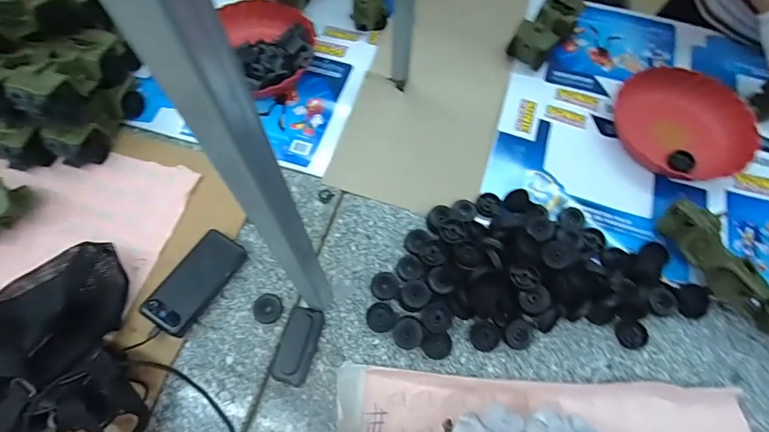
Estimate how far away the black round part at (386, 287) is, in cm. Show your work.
Edge pixels: (370, 285), (399, 285)
Actual size ~ 4.6 cm
Size in the image = 399 - 370 = 29 px
Focal length ~ 400 px
Distance from the camera = focal length * actual size / size in the image = 400 * 4.6 / 29 = 63.4 cm
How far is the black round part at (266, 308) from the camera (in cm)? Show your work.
Edge pixels: (252, 307), (283, 307)
Actual size ~ 4.7 cm
Size in the image = 283 - 252 = 31 px
Distance from the camera = focal length * actual size / size in the image = 400 * 4.7 / 31 = 60.6 cm
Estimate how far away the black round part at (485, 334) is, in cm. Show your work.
Edge pixels: (469, 336), (502, 336)
Actual size ~ 4.8 cm
Size in the image = 502 - 469 = 33 px
Distance from the camera = focal length * actual size / size in the image = 400 * 4.8 / 33 = 58.2 cm
